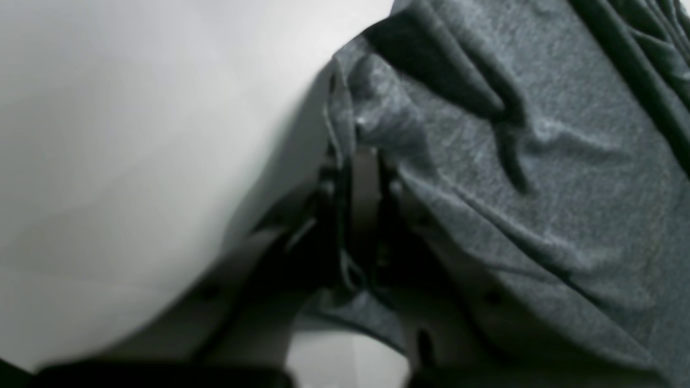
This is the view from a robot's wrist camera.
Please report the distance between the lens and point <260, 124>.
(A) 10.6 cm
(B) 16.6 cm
B
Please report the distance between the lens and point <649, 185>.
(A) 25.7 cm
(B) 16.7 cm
A
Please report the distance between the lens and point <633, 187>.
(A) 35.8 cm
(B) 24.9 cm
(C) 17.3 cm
B
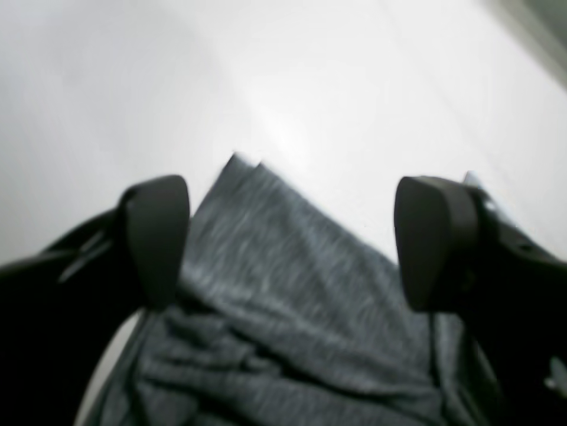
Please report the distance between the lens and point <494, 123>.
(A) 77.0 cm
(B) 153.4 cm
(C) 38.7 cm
C
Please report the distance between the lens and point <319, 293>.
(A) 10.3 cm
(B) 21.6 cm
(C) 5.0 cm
B
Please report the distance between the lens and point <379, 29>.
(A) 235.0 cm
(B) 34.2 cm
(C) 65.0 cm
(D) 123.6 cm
B
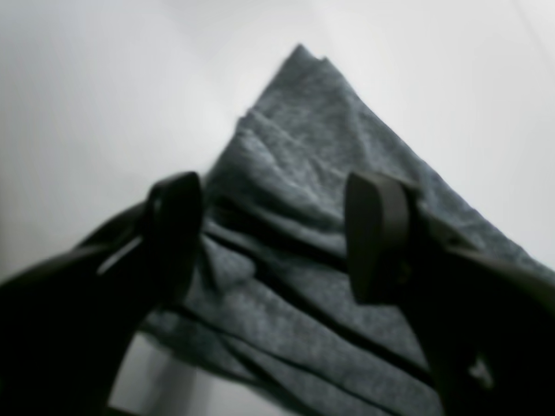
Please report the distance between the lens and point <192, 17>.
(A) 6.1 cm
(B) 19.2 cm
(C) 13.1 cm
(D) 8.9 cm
B
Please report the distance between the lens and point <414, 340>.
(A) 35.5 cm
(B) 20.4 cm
B
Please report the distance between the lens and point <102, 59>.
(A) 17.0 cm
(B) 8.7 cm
A
